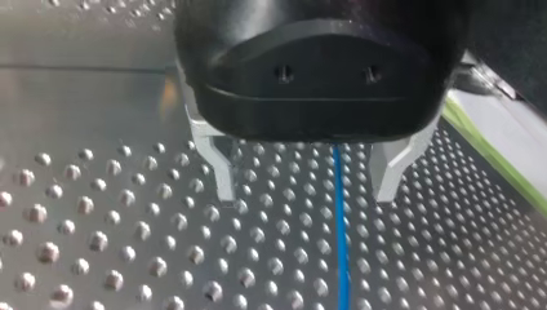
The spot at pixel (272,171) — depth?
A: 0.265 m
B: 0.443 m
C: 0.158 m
A: 0.265 m
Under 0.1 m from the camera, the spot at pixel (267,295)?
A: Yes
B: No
B: No
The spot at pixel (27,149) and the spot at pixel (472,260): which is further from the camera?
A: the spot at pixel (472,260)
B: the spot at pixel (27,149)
A: the spot at pixel (472,260)
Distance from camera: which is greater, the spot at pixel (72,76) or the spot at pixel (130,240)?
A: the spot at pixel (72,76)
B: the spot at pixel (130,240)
A: the spot at pixel (72,76)
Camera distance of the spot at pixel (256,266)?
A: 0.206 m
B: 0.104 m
A: 0.206 m
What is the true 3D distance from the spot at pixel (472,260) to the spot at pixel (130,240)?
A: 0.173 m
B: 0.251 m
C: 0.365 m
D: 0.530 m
B: 0.251 m
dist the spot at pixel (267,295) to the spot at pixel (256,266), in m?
0.016 m
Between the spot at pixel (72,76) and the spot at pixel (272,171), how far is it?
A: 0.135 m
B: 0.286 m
A: 0.135 m
